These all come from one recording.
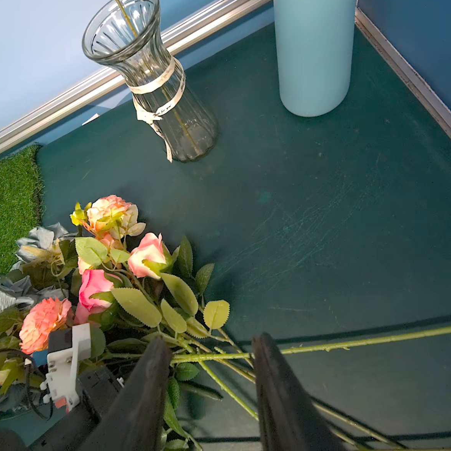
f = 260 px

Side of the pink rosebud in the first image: left.
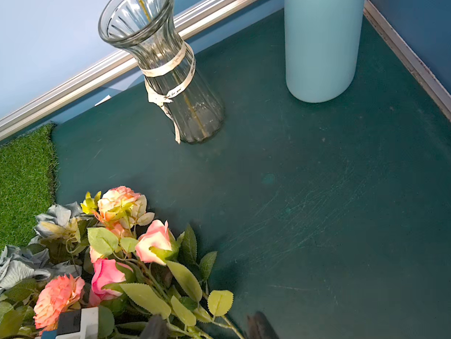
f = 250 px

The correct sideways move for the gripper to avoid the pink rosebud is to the right.
